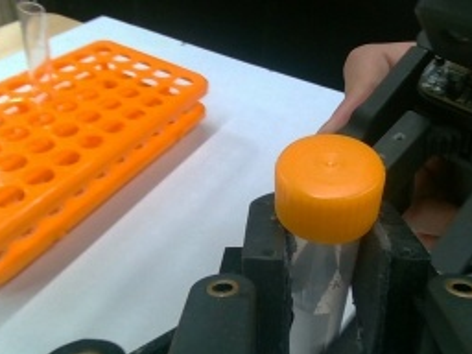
**gripper aperture needed for the orange screw cap in mm? Number only.**
21

**The orange rack and the orange screw cap: which of them is farther from the lens?**
orange rack

**How far are the orange screw cap located at [329, 185] and the orange rack located at [8, 161] from each other in mm? Number only.**
256

